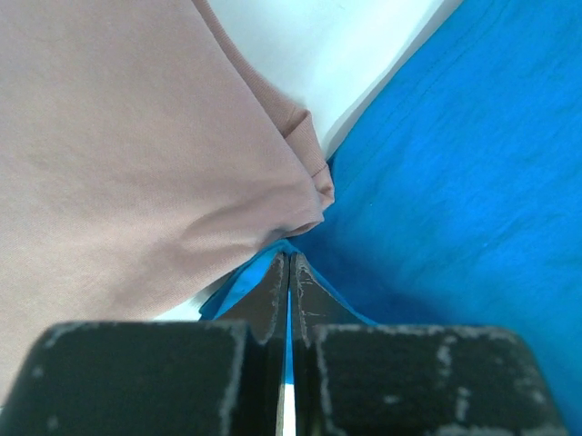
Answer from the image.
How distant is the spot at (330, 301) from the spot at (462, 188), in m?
Best guess: 0.137 meters.
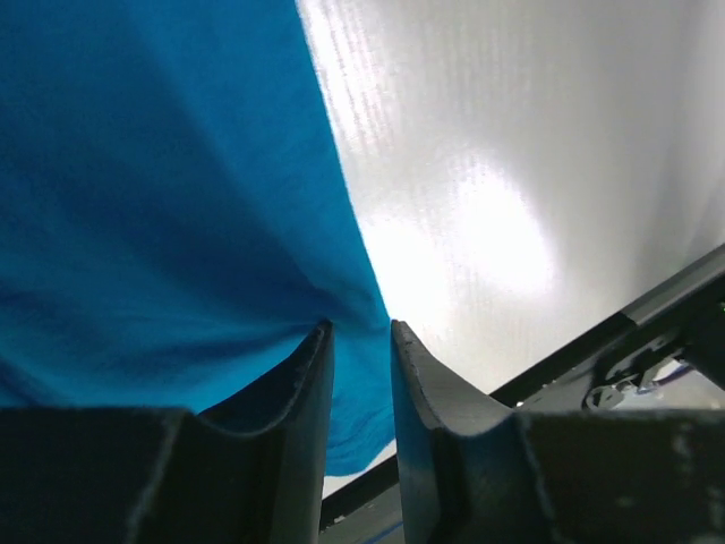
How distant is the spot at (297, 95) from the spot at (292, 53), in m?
Best guess: 0.009 meters.
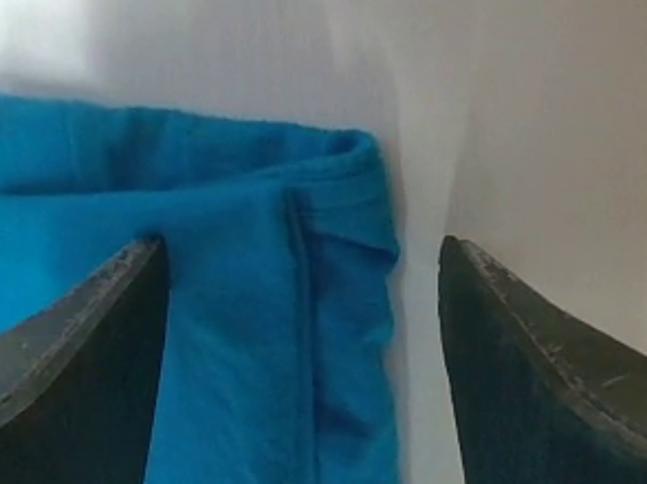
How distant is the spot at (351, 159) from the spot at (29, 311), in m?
Best guess: 0.067 meters.
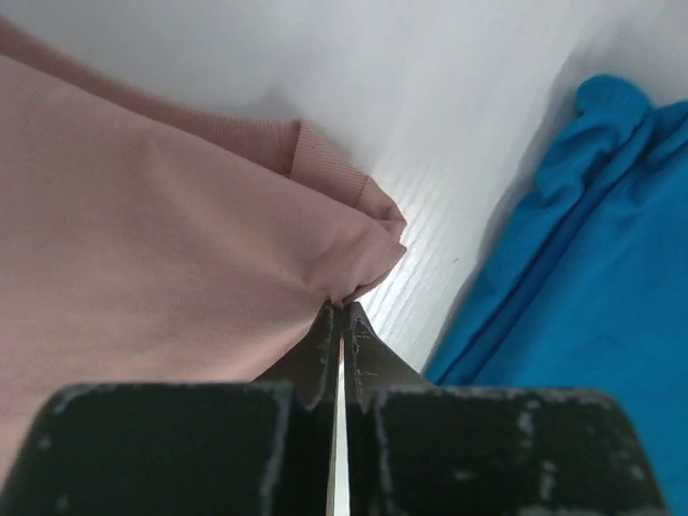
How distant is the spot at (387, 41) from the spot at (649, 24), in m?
Best guess: 0.095 meters.
